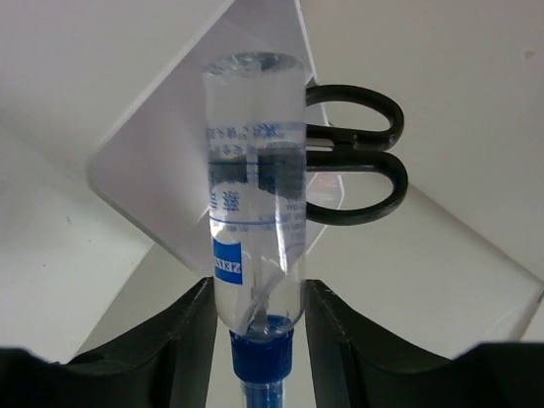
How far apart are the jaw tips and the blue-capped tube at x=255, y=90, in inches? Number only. 2.8
